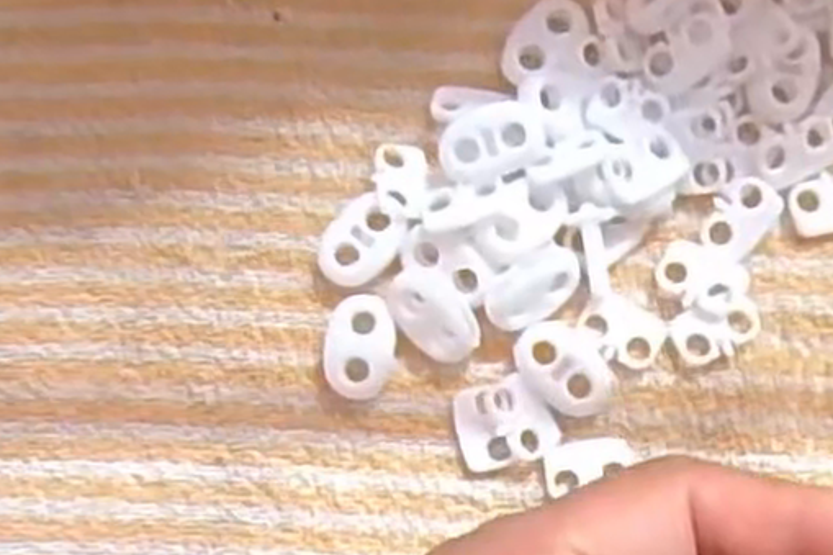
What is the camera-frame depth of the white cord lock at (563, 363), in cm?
26.6
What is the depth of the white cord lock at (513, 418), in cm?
26.6
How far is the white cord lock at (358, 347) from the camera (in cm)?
27.1
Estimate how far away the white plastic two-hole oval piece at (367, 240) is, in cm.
27.3
